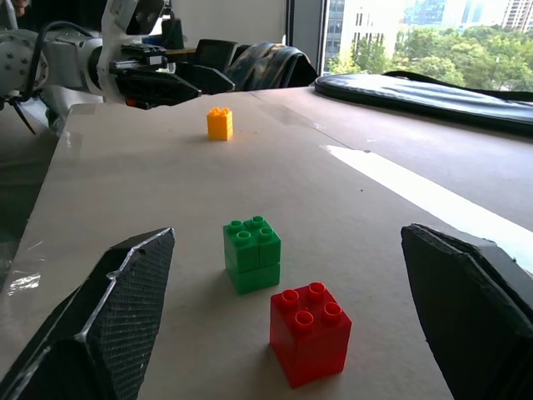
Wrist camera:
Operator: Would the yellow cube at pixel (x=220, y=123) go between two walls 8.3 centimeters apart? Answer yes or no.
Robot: yes
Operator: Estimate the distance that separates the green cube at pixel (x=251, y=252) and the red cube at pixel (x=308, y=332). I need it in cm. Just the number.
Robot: 7.0
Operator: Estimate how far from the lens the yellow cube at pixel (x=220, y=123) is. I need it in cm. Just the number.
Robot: 48.0
